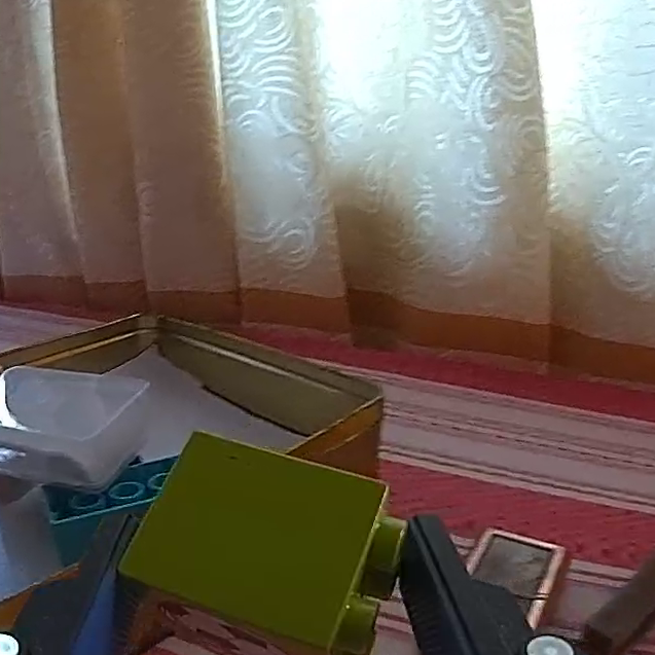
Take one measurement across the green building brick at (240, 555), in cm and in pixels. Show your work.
Actual size ≈ 4.5 cm
Edge pixels: (138, 527), (388, 596)
Size in pixels = √((388 − 138)² + (596 − 527)²) = 259 px
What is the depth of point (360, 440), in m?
0.290
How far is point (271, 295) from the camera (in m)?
0.518
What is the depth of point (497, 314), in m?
0.452
